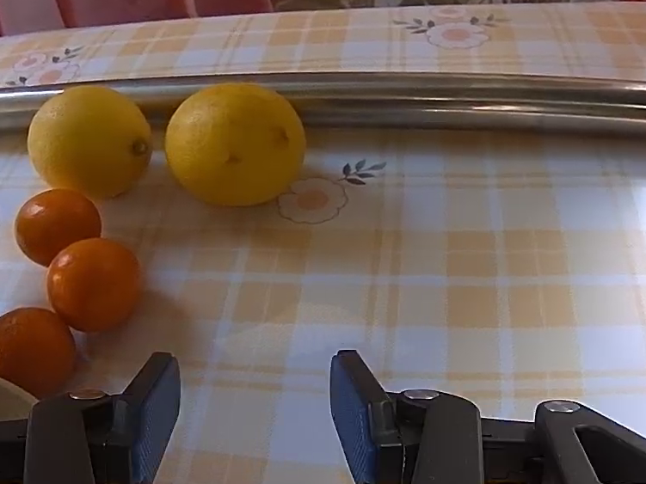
Suppose the robot spins its wrist half a turn around the camera's viewing axis. Would the big lemon near (233, 139) then appear right or left of the small lemon near (90, 139)? Format: JSON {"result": "left"}
Knock the small lemon near (90, 139) into the big lemon near (233, 139): which way does the big lemon near (233, 139) go on camera, right or left? Format: JSON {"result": "right"}
